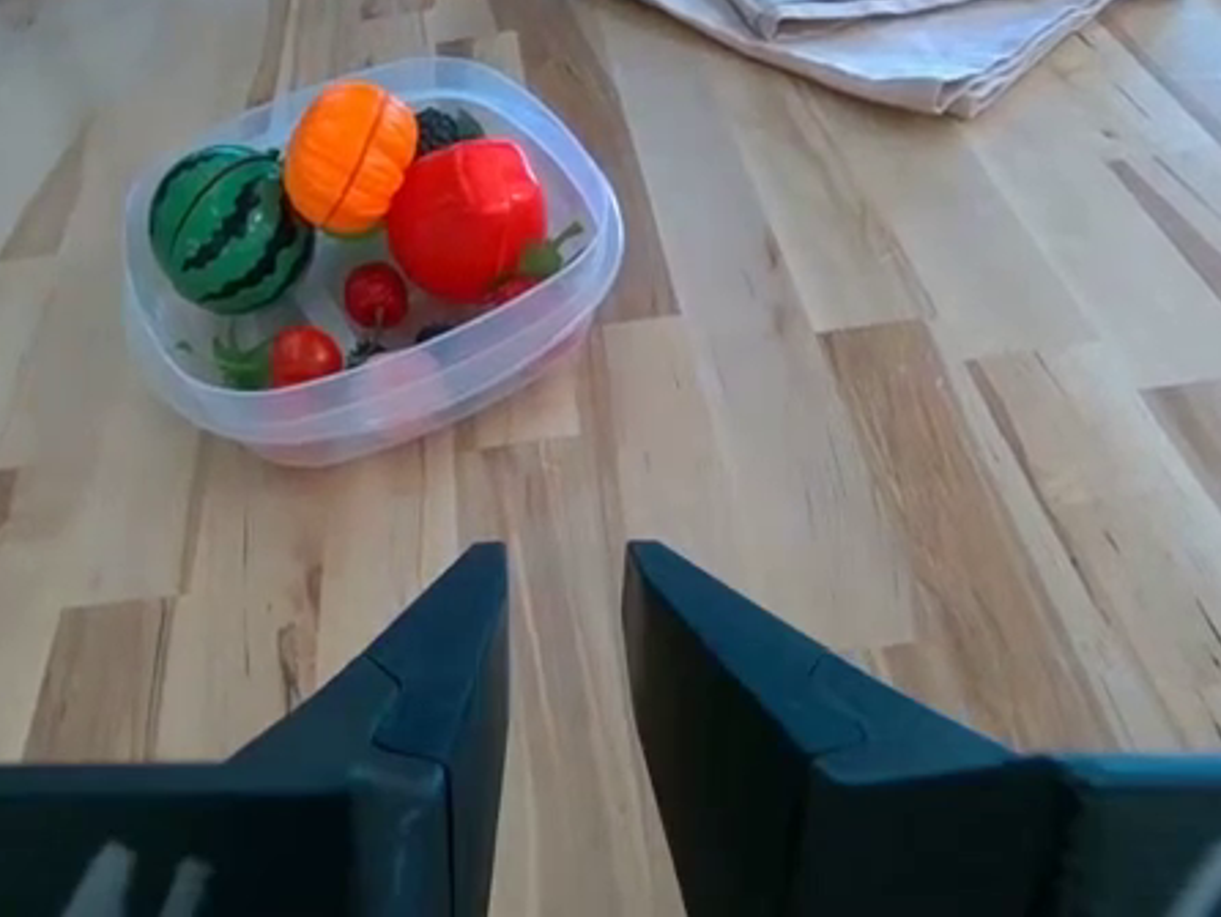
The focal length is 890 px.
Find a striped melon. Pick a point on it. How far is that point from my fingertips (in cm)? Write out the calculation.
Where the fingertips would meet: at (581, 581), depth: about 10.9 cm
Striped melon: at (231, 236), depth: about 30.0 cm
Ahead = object depth - fingertip depth = 30.0 - 10.9 = 19.1 cm
Right of the fingertips: about -10.0 cm
Down from the fingertips: about -8.4 cm
Straight-line distance = sqrt(ahead^2 + right^2 + down^2) = sqrt(19.1^2 + (-10.0)^2 + (-8.4)^2) = 23.1 cm
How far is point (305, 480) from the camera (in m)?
0.298
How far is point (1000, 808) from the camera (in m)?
0.039
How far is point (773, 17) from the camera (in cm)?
42.1
